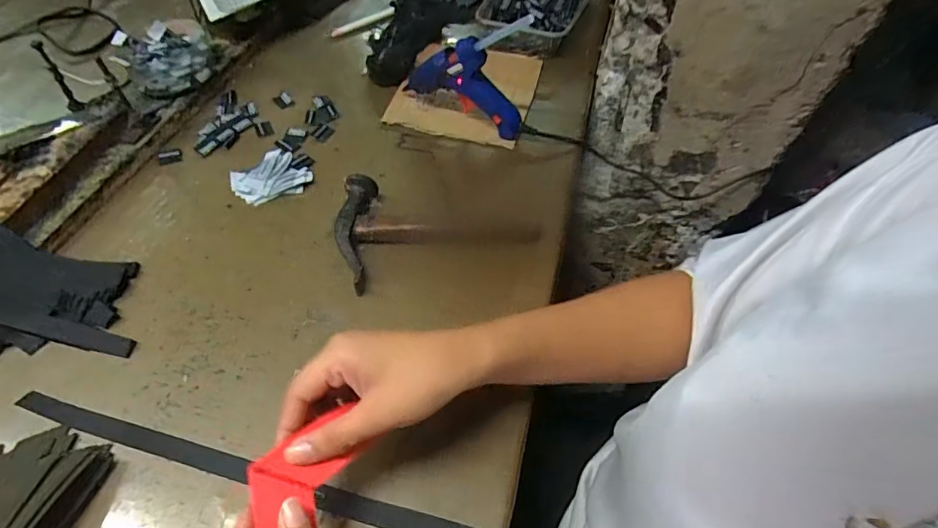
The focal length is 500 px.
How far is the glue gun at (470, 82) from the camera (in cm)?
52.7
